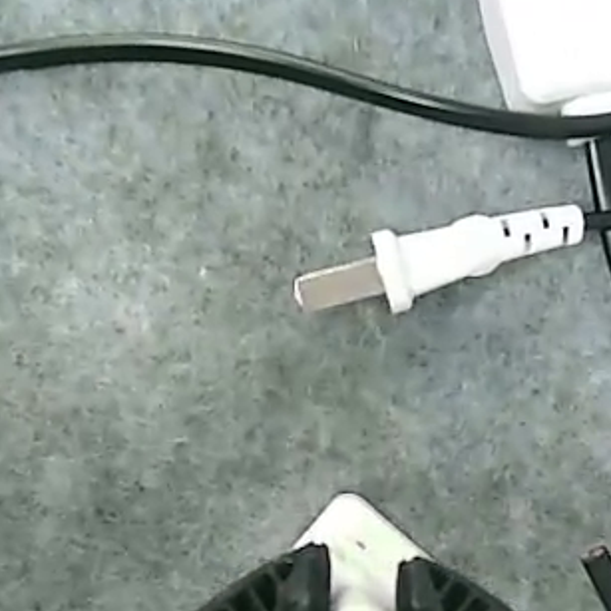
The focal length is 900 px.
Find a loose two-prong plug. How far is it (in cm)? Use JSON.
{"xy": [446, 257], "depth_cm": 16.9}
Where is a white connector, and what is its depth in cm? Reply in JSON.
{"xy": [357, 528], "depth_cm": 18.7}
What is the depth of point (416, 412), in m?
0.192
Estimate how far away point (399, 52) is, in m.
0.189
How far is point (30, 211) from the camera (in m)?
0.193
